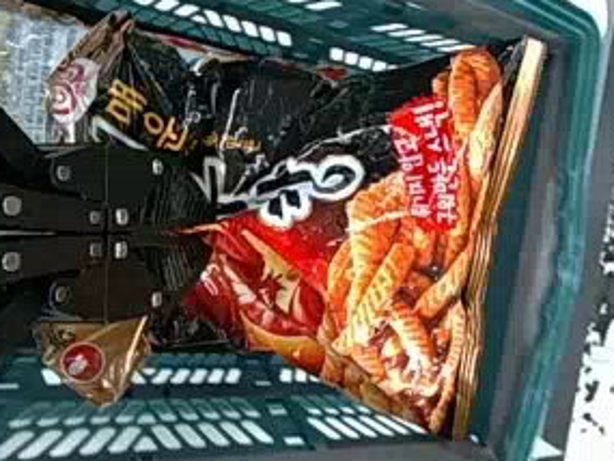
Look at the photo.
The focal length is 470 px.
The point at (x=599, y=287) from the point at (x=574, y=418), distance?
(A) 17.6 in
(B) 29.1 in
A
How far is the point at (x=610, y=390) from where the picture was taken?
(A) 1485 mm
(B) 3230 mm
A
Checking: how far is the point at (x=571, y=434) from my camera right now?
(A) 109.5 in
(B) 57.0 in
B
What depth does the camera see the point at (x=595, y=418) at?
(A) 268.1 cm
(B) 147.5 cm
B
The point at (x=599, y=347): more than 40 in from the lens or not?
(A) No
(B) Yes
B
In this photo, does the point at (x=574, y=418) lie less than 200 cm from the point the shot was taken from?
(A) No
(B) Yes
B
